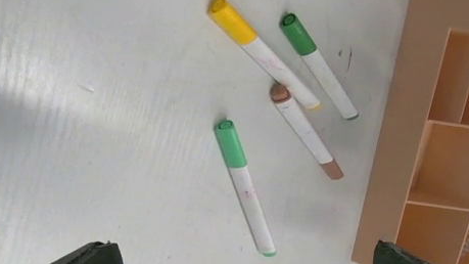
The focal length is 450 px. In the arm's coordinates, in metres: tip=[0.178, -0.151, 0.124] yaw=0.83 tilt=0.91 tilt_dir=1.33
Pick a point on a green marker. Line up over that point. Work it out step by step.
Green marker: pixel (227, 135)
Going straight down, the gripper lands at: (73, 162)
Offset right in the picture ≈ 0.096 m
Offset up in the picture ≈ -0.011 m, ignoring height (the point only appears above the landing spot because of the viewpoint)
Picture right, in the arm's axes = (cos(yaw), sin(yaw)) = (cos(0.83), sin(0.83)) = (0.675, 0.738)
Picture up, in the arm's axes = (-sin(yaw), cos(yaw)) = (-0.738, 0.675)
Move = offset right · picture right + offset up · picture up = 0.096 · (0.675, 0.738) + (-0.011) · (-0.738, 0.675) = (0.073, 0.063) m
New position = tip + move = (0.178, -0.151) + (0.073, 0.063) = (0.251, -0.088) m
Length of the move = √(0.073² + 0.063²) = 0.096 m
Lined up before the move (within 0.02 m)? 0.096 ≥ 0.02, so no
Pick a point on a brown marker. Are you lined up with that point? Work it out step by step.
Brown marker: pixel (287, 106)
Going straight down, the gripper lands at: (73, 162)
Offset right in the picture ≈ 0.151 m
Offset up in the picture ≈ -0.004 m
Picture right, in the arm's axes = (cos(yaw), sin(yaw)) = (cos(0.83), sin(0.83)) = (0.675, 0.738)
Picture up, in the arm's axes = (-sin(yaw), cos(yaw)) = (-0.738, 0.675)
Move = offset right · picture right + offset up · picture up = 0.151 · (0.675, 0.738) + (-0.004) · (-0.738, 0.675) = (0.105, 0.109) m
New position = tip + move = (0.178, -0.151) + (0.105, 0.109) = (0.283, -0.042) m
Length of the move = √(0.105² + 0.109²) = 0.151 m
Lined up (within 0.02 m)? 0.151 ≥ 0.02, so no
